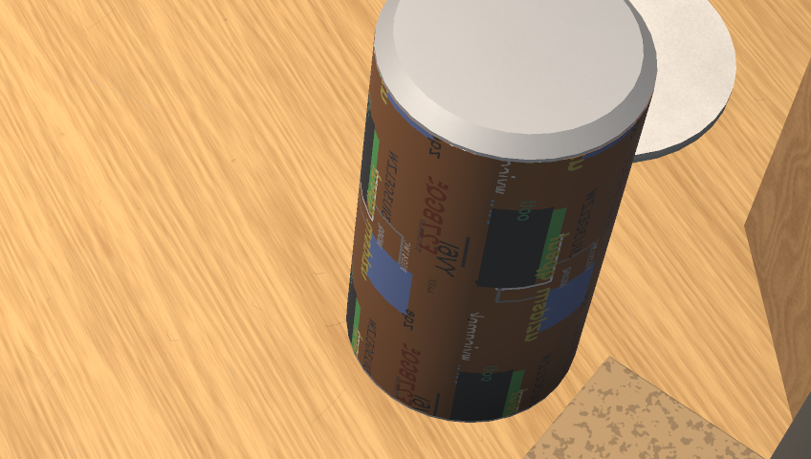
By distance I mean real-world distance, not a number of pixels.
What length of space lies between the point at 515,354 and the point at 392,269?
0.041 metres

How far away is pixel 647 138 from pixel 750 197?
0.119 feet

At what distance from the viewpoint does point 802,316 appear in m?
0.482

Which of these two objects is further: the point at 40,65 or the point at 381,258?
the point at 40,65

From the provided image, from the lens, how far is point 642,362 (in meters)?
0.499

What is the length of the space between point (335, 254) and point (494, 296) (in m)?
0.094

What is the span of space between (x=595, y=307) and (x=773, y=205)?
5.9cm

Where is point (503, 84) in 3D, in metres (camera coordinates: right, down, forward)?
(0.022, -0.033, 0.394)

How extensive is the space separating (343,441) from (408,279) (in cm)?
6.3

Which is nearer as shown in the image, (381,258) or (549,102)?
(549,102)

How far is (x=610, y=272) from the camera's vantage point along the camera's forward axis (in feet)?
1.697

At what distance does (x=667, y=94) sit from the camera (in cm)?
55.6

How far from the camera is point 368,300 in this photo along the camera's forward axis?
460mm

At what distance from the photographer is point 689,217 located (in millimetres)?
532

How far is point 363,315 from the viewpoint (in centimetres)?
46.8

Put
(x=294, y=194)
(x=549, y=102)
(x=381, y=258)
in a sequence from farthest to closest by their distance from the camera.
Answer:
1. (x=294, y=194)
2. (x=381, y=258)
3. (x=549, y=102)

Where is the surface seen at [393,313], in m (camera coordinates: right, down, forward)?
(-0.003, 0.022, 0.451)

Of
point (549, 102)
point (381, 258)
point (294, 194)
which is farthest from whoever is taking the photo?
point (294, 194)

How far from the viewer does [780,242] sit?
1.636 feet

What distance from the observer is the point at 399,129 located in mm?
399

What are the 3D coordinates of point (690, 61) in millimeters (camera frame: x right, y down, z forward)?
(92, -54, 565)

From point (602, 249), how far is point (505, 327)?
0.031 m
